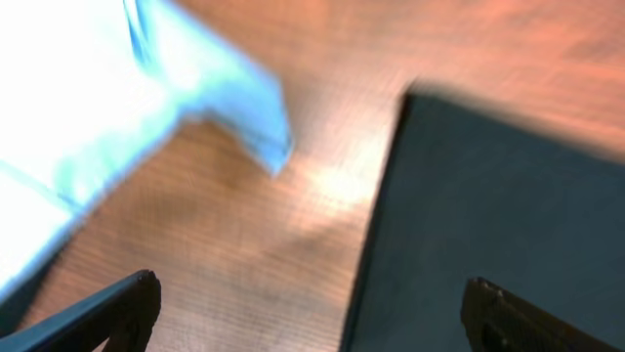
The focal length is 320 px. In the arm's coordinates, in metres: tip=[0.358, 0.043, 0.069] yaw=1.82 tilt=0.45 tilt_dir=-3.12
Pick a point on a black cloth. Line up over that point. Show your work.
Black cloth: pixel (500, 204)
Where the gripper would land: (295, 236)
Offset right in the picture ≈ 0.119 m
Offset up in the picture ≈ 0.017 m
Picture right, in the arm's axes = (cos(yaw), sin(yaw)) = (cos(1.82), sin(1.82)) = (-0.247, 0.969)
Picture up, in the arm's axes = (-sin(yaw), cos(yaw)) = (-0.969, -0.247)
Move = offset right × picture right + offset up × picture up = 0.119 × (-0.247, 0.969) + 0.017 × (-0.969, -0.247) = (-0.046, 0.111) m
New position = tip + move = (0.358, 0.043) + (-0.046, 0.111) = (0.312, 0.154) m
Length of the move = √((-0.046)² + 0.111²) = 0.120 m
Already lined up (within 0.02 m)? 0.120 ≥ 0.02, so no
